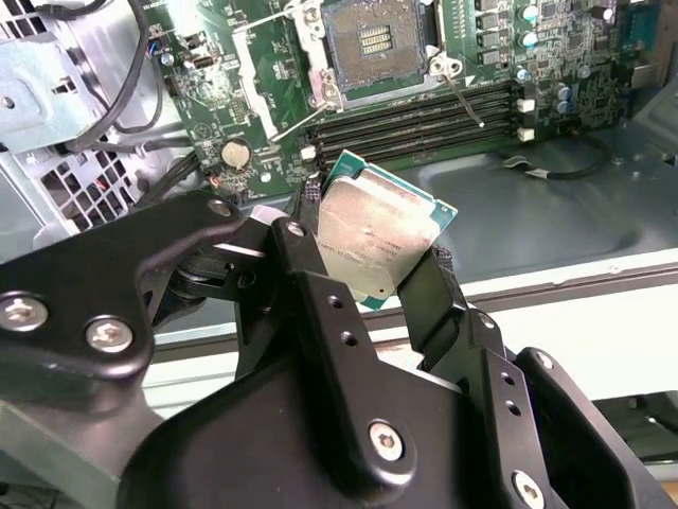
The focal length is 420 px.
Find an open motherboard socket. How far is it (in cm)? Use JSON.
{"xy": [377, 42], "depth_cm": 26.2}
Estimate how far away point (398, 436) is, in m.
0.064
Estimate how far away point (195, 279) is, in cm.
10.3
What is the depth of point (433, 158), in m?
0.308
